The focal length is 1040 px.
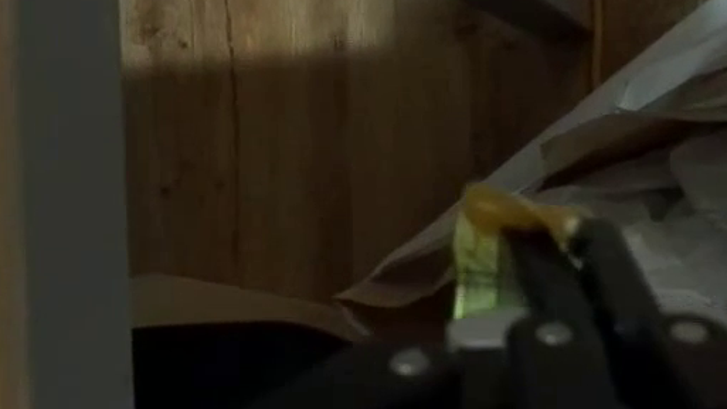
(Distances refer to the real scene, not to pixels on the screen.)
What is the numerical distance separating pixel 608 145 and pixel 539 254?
13.57 inches

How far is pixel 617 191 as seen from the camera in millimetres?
506

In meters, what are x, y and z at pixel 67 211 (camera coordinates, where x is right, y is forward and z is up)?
(-0.065, 0.228, -0.002)

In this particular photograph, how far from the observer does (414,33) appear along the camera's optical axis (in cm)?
97.8

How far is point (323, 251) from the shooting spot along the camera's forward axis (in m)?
1.023

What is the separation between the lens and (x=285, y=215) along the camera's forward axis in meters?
1.039

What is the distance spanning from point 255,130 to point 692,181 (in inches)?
24.95

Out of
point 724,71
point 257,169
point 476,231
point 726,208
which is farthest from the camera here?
point 257,169

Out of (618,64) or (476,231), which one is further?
(618,64)

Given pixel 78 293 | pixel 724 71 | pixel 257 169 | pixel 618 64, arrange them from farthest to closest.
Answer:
pixel 257 169
pixel 618 64
pixel 724 71
pixel 78 293

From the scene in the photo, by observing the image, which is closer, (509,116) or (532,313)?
(532,313)

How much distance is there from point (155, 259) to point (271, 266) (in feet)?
0.464

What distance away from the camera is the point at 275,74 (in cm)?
103.9

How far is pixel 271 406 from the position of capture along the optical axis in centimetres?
11.3

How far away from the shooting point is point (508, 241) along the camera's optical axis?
6.40 inches

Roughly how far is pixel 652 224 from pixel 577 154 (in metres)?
0.052

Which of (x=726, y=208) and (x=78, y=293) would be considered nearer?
(x=78, y=293)

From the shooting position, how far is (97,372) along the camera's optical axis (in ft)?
0.770

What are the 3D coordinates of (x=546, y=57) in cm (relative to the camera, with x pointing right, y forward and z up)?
(16.4, 92.9, 13.3)

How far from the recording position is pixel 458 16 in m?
0.959

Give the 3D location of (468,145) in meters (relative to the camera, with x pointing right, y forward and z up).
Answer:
(0.097, 0.960, 0.055)

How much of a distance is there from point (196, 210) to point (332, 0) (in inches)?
10.27

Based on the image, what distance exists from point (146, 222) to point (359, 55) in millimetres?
301
